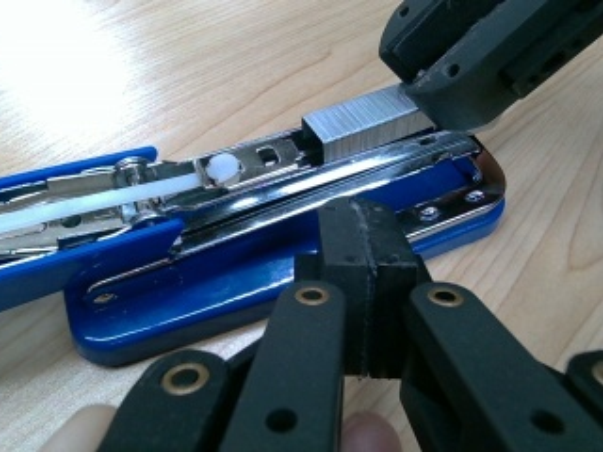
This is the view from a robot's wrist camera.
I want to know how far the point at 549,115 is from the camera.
6.9 in
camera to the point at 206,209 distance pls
3.8 in
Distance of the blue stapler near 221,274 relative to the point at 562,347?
3.9 in
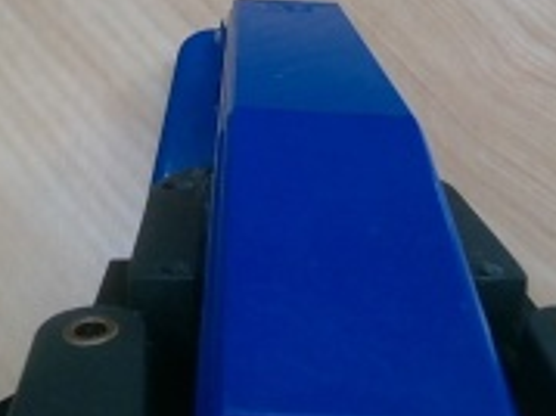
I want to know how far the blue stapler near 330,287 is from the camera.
2.9 in
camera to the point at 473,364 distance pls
2.6 in
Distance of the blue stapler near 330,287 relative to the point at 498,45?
5.9 in
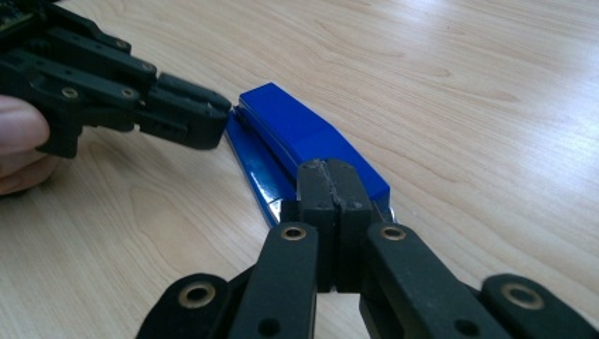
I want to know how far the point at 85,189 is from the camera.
7.6 in
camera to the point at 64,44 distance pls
5.9 in
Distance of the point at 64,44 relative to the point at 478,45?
11.6 in
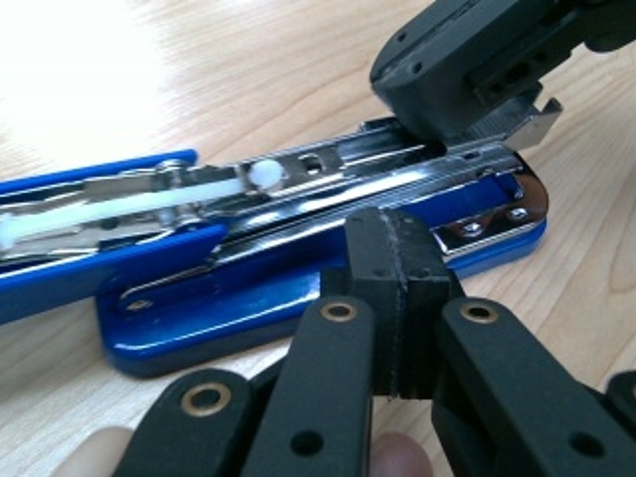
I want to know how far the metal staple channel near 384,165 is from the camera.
4.3 in
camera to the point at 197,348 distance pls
4.0 in
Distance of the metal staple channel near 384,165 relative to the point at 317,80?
3.2 in
